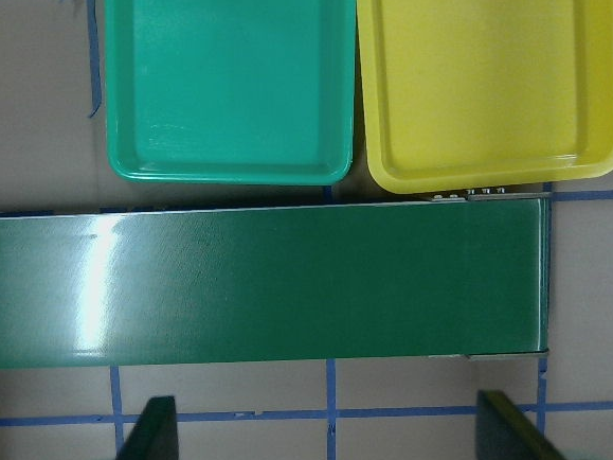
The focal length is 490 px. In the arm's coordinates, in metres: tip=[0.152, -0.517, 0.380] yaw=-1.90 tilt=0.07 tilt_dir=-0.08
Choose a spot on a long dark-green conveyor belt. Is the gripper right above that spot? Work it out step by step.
Long dark-green conveyor belt: at (413, 279)
Spot straight below the gripper: (306, 273)
Offset right in the picture ~ 0.102 m
Offset up in the picture ~ -0.007 m
Picture right, in the arm's axes = (cos(yaw), sin(yaw)) = (cos(-1.90), sin(-1.90)) = (-0.323, -0.946)
Picture up, in the arm's axes = (-sin(yaw), cos(yaw)) = (0.946, -0.323)
Move = offset right * picture right + offset up * picture up = 0.102 * (-0.323, -0.946) + (-0.007) * (0.946, -0.323) = (-0.040, -0.094) m
New position = tip + move = (0.152, -0.517) + (-0.040, -0.094) = (0.112, -0.611) m
Distance to move = sqrt((-0.040)**2 + (-0.094)**2) = 0.102 m
Lined up (within 0.02 m)? 0.102 >= 0.02, so no
